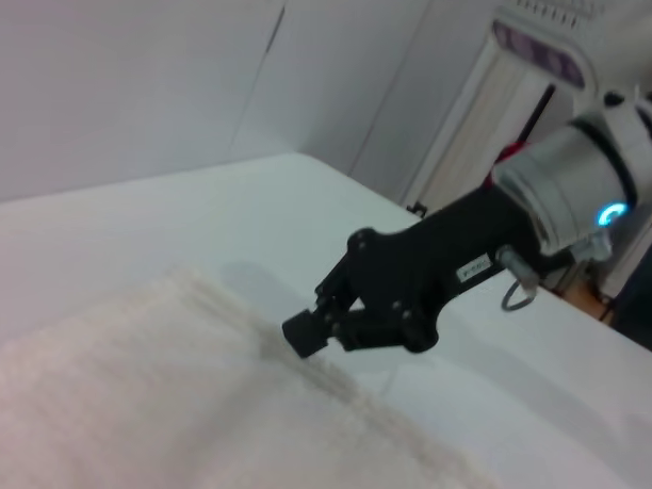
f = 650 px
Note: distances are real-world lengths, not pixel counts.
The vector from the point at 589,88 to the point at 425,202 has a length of 2.292 m.
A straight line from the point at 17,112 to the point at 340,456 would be 0.278 m long.
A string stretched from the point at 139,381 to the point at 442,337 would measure 0.253 m.
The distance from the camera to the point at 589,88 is 0.253 m.
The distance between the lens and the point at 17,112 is 0.394 m.
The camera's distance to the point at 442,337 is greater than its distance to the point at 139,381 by 0.181 m.
